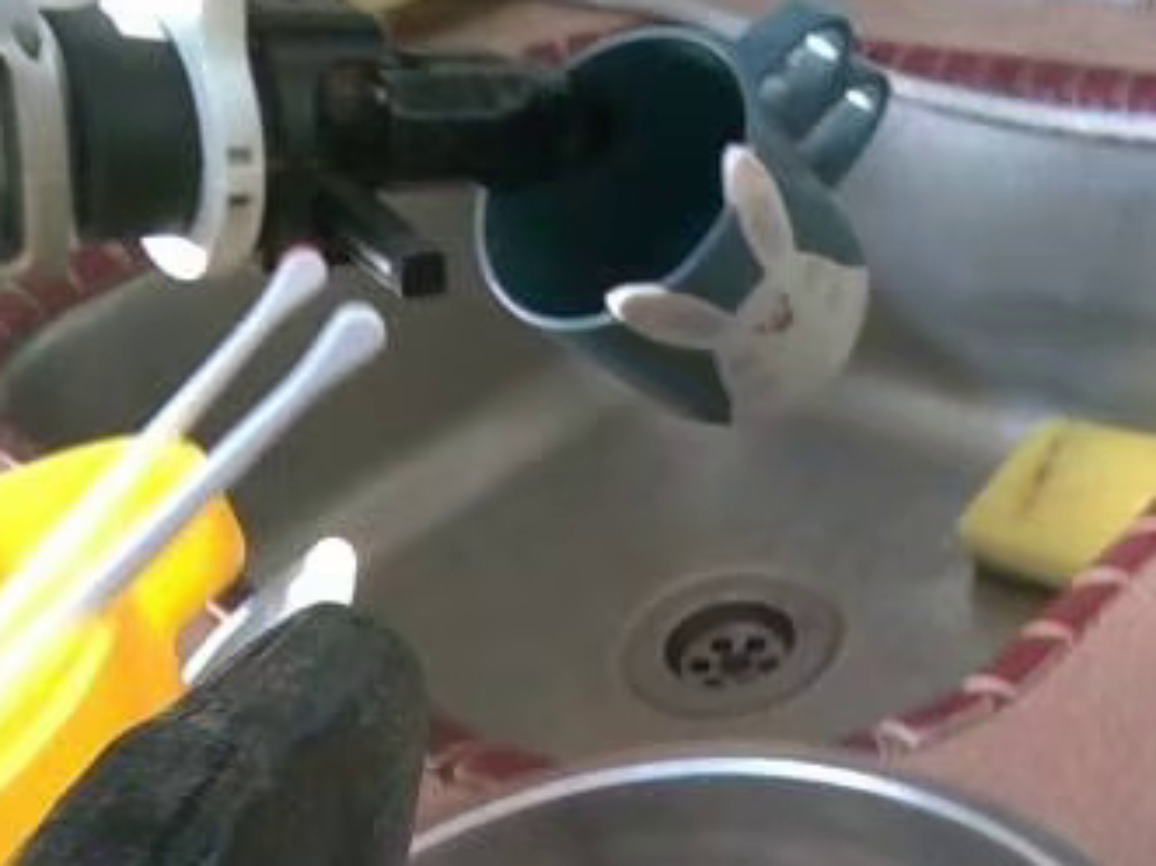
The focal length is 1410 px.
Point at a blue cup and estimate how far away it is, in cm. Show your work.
Position in the image: (700, 260)
Opposite edges: (610, 368), (824, 12)
Size in pixels = sqrt((824 - 610)^2 + (368 - 12)^2) = 415 px
Actual size: about 10.4 cm
Depth = focal length * actual size / size in pixels = 1410 * 10.4 / 415 = 35.3 cm
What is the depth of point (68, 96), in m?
0.271
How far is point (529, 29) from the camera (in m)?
0.624
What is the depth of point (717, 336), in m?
0.345
